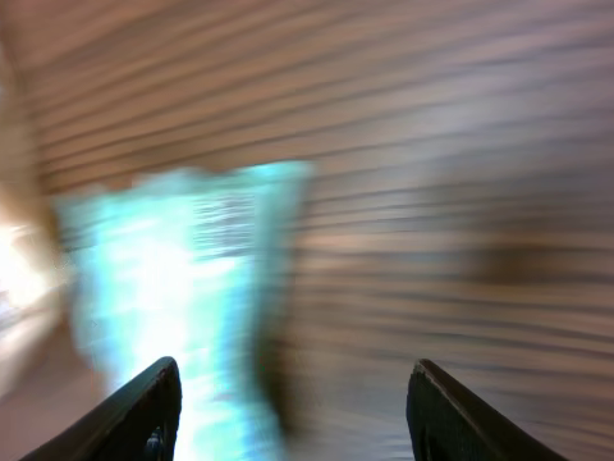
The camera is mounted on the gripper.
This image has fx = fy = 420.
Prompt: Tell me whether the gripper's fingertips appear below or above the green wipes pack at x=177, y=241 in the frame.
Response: below

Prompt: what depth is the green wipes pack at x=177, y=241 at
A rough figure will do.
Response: 16 cm

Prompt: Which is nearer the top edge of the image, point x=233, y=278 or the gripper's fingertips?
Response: point x=233, y=278

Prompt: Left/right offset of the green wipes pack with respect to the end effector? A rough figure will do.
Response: left 4 cm

